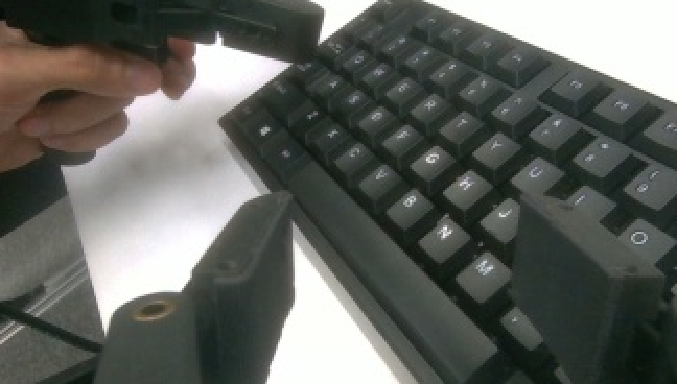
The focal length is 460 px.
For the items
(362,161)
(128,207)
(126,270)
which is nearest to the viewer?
(362,161)

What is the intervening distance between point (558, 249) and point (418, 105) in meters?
0.122

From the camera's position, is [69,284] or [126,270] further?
[69,284]

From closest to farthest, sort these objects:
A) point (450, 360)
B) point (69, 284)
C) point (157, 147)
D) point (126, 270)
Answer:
1. point (450, 360)
2. point (126, 270)
3. point (157, 147)
4. point (69, 284)

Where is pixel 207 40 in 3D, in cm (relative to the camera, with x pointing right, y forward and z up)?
(-5.2, 18.5, 6.1)

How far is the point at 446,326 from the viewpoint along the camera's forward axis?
5.26 inches

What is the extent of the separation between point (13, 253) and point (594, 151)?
63.81 inches

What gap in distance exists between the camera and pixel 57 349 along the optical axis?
109.2cm

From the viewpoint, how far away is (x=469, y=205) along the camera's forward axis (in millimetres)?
153

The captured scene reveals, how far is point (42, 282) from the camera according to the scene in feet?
4.091

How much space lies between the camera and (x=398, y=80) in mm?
210

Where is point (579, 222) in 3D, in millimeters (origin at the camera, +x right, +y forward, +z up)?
(44, 81, -6)

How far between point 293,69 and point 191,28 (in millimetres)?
79

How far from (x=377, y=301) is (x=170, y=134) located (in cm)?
19.1

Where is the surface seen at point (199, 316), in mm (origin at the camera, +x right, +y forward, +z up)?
(-21, 69, -19)

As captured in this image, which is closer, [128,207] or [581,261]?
[581,261]

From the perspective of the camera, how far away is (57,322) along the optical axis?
113.9 cm

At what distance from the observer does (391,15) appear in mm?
248

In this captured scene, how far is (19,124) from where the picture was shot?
0.690ft

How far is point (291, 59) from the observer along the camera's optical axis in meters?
0.203

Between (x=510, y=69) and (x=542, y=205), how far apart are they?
113mm

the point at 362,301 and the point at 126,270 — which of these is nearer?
the point at 362,301

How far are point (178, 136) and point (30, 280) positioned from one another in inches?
49.75
